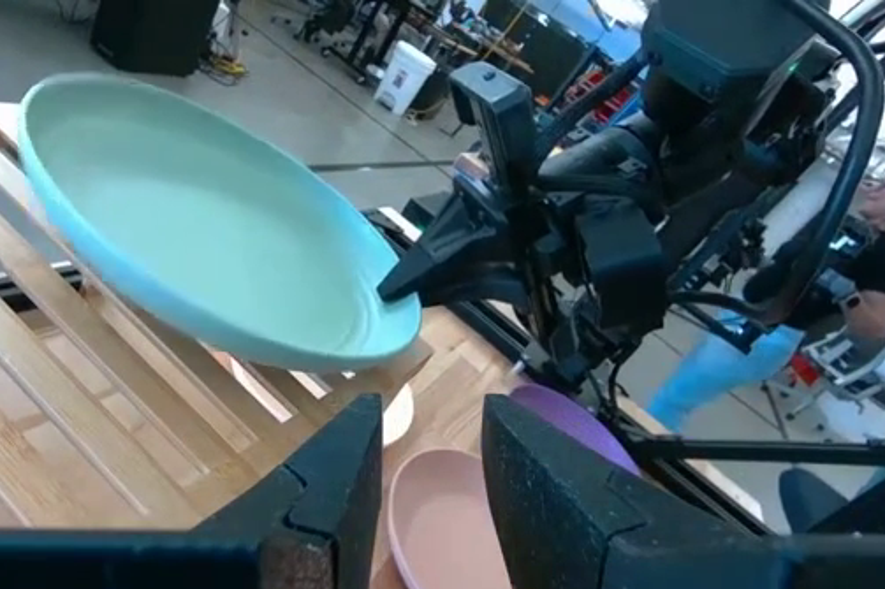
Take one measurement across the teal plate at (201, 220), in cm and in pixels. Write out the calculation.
Physical size ≈ 18.5 cm
Edges: (21, 122), (410, 342)
Apparent size = √((410 − 21)² + (342 − 122)²) = 447 px
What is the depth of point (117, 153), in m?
0.268
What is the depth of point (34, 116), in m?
0.218
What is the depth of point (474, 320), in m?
0.830
